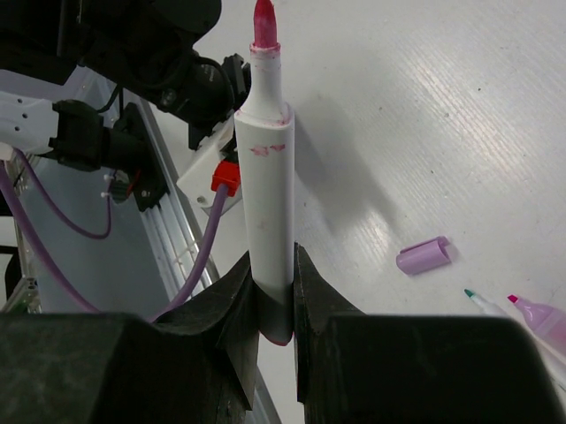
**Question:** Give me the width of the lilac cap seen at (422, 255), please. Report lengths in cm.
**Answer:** 2.3 centimetres, roughly.

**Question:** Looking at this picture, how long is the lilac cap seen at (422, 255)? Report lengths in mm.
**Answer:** Roughly 42 millimetres at its longest.

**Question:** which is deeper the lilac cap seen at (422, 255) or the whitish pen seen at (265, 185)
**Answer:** I'd go with the lilac cap.

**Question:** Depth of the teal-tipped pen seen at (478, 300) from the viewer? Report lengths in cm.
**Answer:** The depth is 27.5 centimetres.

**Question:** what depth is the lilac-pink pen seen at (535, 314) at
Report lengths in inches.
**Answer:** I'd say 9.9 inches.

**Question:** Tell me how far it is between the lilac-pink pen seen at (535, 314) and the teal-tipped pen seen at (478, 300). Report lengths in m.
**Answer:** About 0.038 metres apart.

